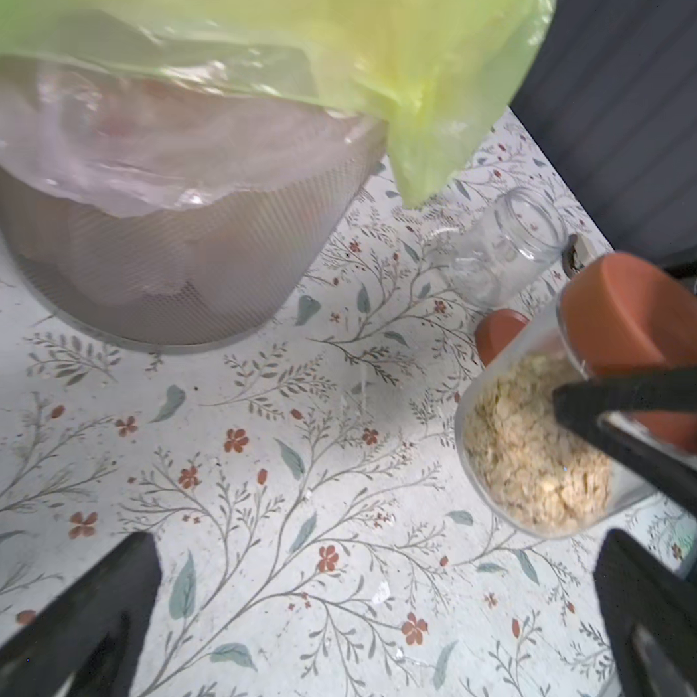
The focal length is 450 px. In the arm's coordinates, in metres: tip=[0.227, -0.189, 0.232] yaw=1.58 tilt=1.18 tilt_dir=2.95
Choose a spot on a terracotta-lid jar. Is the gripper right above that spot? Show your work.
Terracotta-lid jar: pixel (532, 445)
Spot straight below the gripper: (207, 627)
Gap right in the picture ≈ 0.089 m
Gap up in the picture ≈ 0.050 m
Picture right, in the arm's axes = (cos(yaw), sin(yaw)) = (cos(1.58), sin(1.58)) = (-0.009, 1.000)
Picture up, in the arm's axes = (-sin(yaw), cos(yaw)) = (-1.000, -0.009)
Move = gap right × picture right + gap up × picture up = 0.089 × (-0.009, 1.000) + 0.050 × (-1.000, -0.009) = (-0.051, 0.089) m
Goal = tip + move = (0.227, -0.189) + (-0.051, 0.089) = (0.176, -0.100) m
Distance to move = √((-0.051)² + 0.089²) = 0.103 m
Lined up (within 0.02 m)? 0.103 ≥ 0.02, so no
